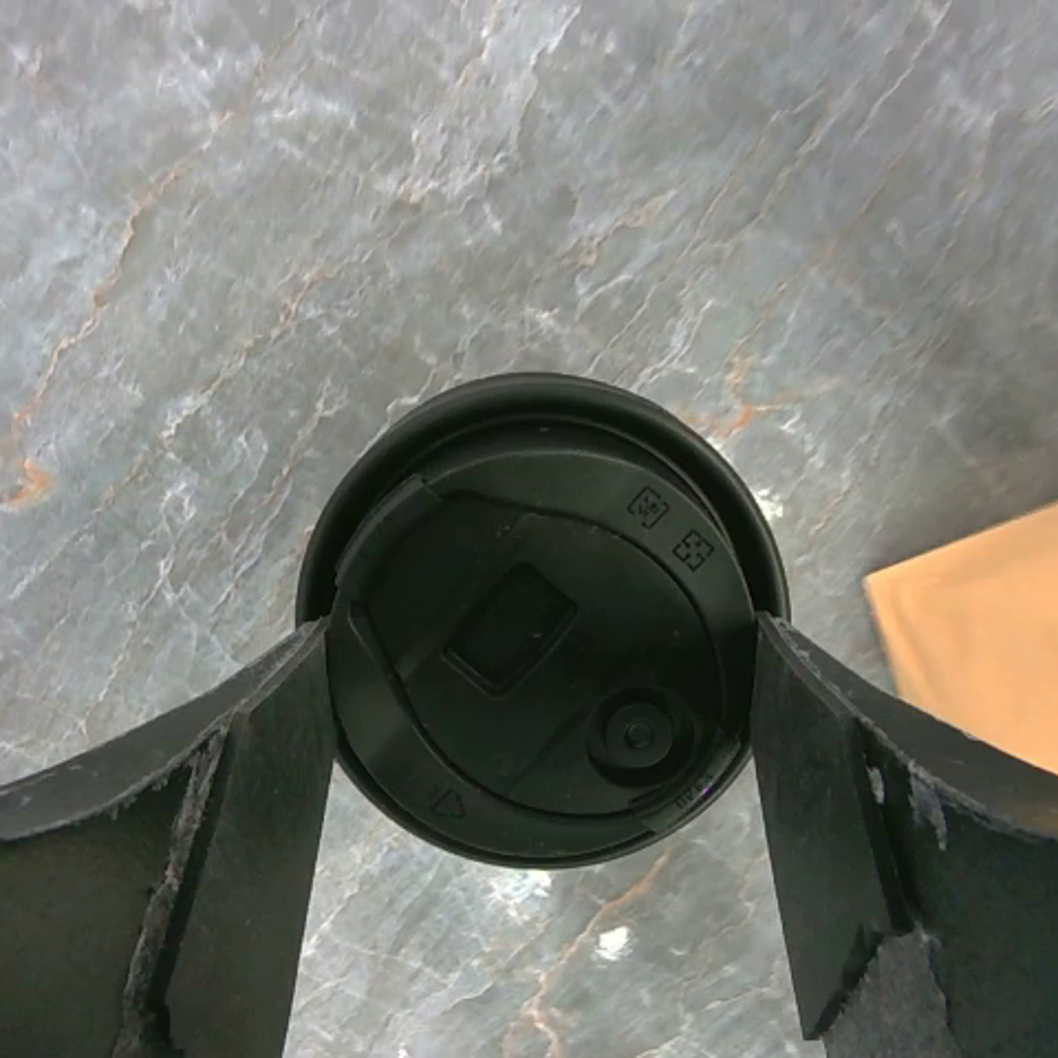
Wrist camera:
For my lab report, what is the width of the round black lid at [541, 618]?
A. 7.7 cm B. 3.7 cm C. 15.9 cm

A

